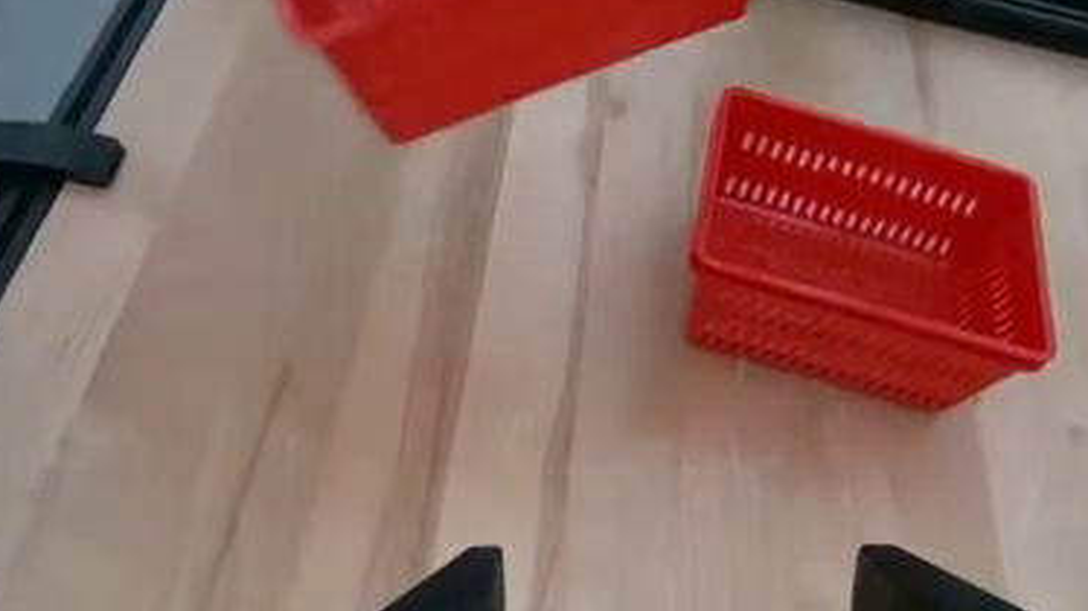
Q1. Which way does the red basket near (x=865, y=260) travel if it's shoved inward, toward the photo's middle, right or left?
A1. Left.

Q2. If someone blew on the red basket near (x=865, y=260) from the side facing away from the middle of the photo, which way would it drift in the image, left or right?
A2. Left.

